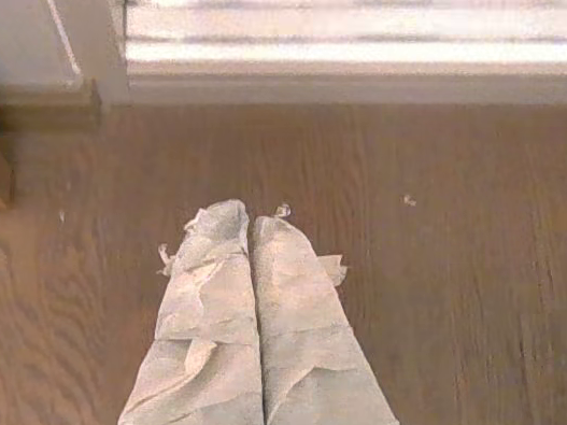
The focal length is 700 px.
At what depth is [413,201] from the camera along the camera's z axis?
720mm

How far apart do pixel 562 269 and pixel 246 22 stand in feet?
1.266

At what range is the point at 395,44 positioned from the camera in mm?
700

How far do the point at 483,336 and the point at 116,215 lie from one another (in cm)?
37.0

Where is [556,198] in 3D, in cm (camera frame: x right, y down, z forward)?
(26.4, -1.1, 73.5)

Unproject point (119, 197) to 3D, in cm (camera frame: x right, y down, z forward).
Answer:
(-16.6, -1.5, 69.2)

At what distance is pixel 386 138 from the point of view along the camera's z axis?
2.430 feet

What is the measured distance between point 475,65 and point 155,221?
34.3 centimetres

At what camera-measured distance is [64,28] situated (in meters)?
0.593

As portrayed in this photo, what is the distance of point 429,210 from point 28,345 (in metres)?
0.414

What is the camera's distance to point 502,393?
663mm

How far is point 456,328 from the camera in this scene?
0.680 metres

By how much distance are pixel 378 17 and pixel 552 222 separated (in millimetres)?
262

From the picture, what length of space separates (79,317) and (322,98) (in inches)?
13.10

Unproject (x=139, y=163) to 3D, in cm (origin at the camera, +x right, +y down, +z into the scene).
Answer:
(-14.9, -5.0, 70.7)

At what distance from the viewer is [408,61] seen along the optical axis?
70.0cm

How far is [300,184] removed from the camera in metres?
0.715

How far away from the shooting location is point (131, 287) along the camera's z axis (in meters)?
0.662
